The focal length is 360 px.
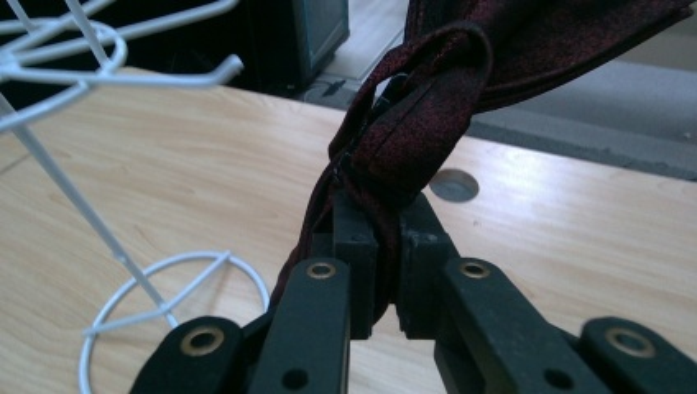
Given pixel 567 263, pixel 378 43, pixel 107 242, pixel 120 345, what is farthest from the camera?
pixel 378 43

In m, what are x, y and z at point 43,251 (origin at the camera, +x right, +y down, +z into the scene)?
(-0.277, 0.051, 0.323)

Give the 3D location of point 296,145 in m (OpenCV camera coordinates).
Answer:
(-0.059, -0.059, 0.413)

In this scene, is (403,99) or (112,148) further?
(112,148)

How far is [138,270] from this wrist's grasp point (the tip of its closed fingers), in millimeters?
179

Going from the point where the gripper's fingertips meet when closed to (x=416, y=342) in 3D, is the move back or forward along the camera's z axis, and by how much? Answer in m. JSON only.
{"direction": "forward", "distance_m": 0.143}

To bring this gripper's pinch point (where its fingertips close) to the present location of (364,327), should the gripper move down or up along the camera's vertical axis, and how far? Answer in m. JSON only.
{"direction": "down", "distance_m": 0.023}

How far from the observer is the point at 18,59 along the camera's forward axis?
5.24 inches

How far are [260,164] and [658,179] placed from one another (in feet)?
1.343

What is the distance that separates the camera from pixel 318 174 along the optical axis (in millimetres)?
378

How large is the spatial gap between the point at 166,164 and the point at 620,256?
17.79 inches

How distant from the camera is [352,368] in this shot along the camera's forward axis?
0.805 feet

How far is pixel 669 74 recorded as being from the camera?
5.700ft

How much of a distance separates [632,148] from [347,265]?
1721 millimetres

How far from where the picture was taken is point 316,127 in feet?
1.430

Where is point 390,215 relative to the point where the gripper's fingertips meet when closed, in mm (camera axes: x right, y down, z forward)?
(2, -2, -24)

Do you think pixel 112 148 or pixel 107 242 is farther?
pixel 112 148

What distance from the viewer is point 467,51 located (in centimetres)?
8.1

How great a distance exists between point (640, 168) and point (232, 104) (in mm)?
1480

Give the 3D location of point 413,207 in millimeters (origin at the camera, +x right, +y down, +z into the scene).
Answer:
(17, 3, 93)

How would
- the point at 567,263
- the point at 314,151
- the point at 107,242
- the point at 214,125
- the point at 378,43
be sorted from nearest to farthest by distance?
1. the point at 107,242
2. the point at 567,263
3. the point at 314,151
4. the point at 214,125
5. the point at 378,43

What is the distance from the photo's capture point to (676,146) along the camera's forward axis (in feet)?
4.518

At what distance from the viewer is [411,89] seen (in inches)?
3.41

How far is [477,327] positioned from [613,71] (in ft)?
7.440

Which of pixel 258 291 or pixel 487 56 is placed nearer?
pixel 487 56

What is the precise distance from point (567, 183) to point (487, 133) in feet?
3.982

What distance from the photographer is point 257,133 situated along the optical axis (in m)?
0.432
